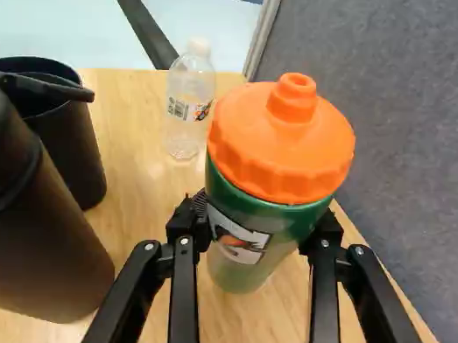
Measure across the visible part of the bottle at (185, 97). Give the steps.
True size ≈ 6.1 cm
Endpoints: (167, 97), (213, 99)
Size in pixels = sqrt((213 - 167)^2 + (99 - 97)^2) = 46 px
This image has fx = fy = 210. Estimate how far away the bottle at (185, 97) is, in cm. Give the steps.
Depth = focal length * true size / size in pixels = 210 * 6.1 / 46 = 27.8 cm
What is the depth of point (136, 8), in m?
2.289
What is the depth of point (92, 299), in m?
0.197
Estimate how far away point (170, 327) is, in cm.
8.3
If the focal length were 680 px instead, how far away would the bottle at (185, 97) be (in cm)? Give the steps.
Depth = focal length * true size / size in pixels = 680 * 6.1 / 46 = 90.2 cm
